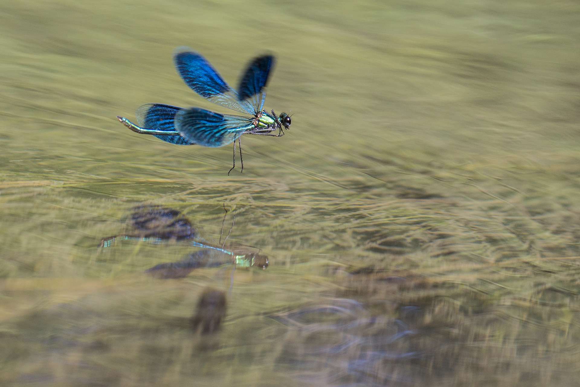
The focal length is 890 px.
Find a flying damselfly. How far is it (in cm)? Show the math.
Position in the image: (219, 94)
Edges: (118, 119), (289, 115)
Apparent size = √((289 − 118)² + (119 − 115)²) = 171 px
True size ≈ 4.6 cm
Depth = focal length × true size / apparent size = 890 × 4.6 / 171 = 23.9 cm
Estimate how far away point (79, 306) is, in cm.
15.6
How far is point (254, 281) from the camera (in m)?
0.169
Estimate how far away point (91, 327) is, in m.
0.151
